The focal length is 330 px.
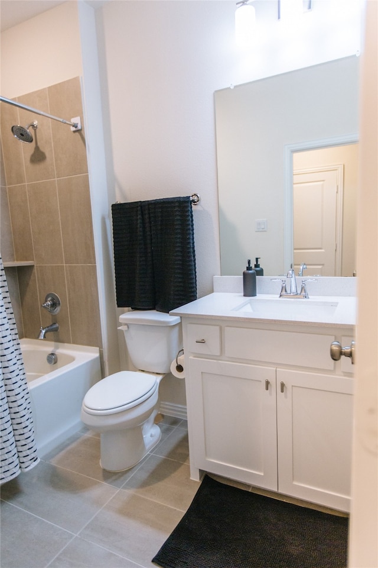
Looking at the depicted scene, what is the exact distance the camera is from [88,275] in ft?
7.18

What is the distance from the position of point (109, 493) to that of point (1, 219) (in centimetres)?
194

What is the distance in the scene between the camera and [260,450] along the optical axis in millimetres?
1418

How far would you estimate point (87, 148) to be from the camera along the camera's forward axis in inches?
81.2

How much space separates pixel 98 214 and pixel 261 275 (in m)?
1.13

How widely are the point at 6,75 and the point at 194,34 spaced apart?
54.1 inches

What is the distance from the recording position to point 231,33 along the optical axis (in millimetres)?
1689

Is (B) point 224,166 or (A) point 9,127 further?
(A) point 9,127

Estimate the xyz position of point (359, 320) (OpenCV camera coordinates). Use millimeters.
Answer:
(191, 41, 365)

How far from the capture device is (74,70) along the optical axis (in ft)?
6.64

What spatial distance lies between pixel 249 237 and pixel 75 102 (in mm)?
1382

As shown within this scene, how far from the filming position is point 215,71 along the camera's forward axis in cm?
177

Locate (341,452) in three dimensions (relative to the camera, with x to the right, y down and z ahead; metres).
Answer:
(0.59, 0.65, 1.26)

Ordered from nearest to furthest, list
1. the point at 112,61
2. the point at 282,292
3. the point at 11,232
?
the point at 282,292, the point at 112,61, the point at 11,232

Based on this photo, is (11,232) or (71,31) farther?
(11,232)

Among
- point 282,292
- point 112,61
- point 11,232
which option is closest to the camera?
point 282,292

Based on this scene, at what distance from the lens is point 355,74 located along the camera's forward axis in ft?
4.86

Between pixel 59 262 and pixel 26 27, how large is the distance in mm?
1541

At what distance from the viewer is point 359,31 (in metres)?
1.50

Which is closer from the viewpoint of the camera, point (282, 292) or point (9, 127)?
point (282, 292)

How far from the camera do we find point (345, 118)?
1.52 meters

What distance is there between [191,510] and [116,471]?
48cm

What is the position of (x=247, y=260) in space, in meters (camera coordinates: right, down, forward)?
(0.33, -0.13, 1.84)
